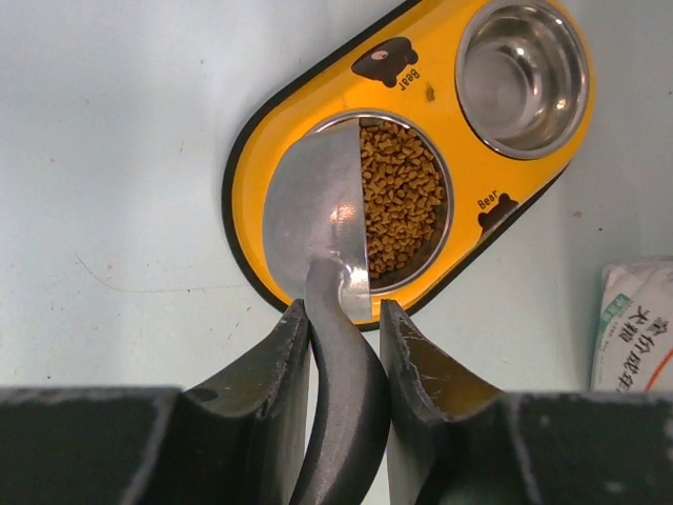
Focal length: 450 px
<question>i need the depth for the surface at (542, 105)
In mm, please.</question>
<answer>412</answer>
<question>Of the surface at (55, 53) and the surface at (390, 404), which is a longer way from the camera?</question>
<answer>surface at (55, 53)</answer>
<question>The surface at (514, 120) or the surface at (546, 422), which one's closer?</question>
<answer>surface at (546, 422)</answer>
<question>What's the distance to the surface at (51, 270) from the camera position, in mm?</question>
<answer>332</answer>
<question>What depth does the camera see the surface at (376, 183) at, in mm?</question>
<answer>344</answer>
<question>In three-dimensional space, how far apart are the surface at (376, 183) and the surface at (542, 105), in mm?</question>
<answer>194</answer>
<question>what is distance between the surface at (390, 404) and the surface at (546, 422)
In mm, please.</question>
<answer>84</answer>
